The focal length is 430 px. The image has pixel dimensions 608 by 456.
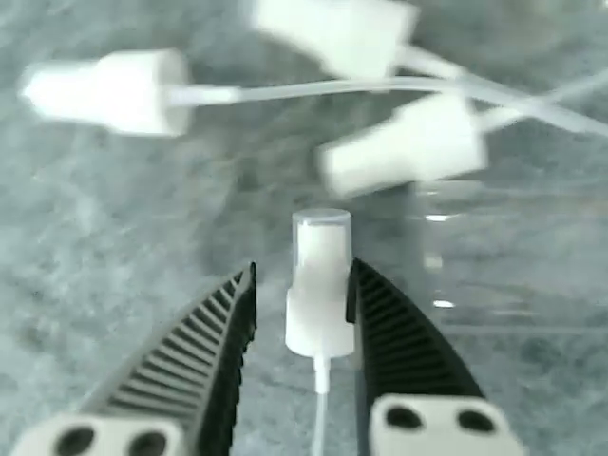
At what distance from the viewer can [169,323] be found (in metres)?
0.103

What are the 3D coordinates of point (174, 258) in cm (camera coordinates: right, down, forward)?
(-4.2, 0.9, 13.9)

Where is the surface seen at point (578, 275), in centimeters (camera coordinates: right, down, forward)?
(8.4, 1.3, 13.2)

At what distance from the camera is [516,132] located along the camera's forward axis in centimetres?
12.5

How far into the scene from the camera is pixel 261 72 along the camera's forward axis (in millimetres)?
125

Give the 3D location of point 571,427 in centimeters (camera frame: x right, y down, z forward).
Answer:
(9.0, 6.6, 14.3)

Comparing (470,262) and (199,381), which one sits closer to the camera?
(199,381)

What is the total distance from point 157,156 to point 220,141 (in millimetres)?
21

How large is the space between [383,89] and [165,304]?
3.79 inches

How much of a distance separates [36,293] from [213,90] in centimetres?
9.2

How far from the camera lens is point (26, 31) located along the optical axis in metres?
0.127

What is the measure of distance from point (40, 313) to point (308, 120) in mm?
111

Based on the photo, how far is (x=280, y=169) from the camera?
13.1 centimetres

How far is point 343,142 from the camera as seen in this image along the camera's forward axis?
4.93 inches

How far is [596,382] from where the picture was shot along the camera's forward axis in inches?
5.49

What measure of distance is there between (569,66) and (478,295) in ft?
0.233

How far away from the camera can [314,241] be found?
0.121 m

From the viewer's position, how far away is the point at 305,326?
4.92 inches

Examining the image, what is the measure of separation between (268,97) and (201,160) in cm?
2.8

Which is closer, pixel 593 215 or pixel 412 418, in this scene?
pixel 412 418

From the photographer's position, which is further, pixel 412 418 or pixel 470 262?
pixel 470 262
